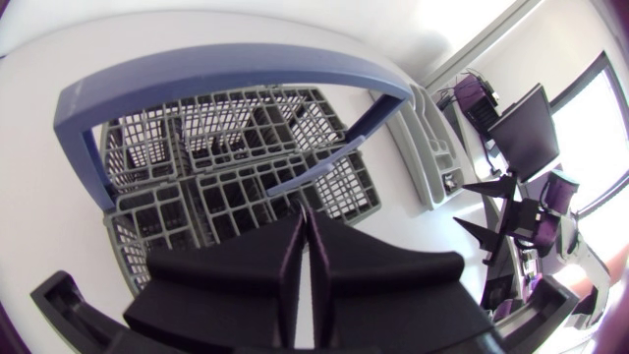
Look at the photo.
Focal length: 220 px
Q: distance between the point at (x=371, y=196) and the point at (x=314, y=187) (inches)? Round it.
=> around 3 inches
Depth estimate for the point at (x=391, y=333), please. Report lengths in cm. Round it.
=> around 3 centimeters
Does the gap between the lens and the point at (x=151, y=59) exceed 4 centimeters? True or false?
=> true
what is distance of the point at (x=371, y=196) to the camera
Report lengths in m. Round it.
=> around 0.21 meters
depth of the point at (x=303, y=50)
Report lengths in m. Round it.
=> around 0.08 meters
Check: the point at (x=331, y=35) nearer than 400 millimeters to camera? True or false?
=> false
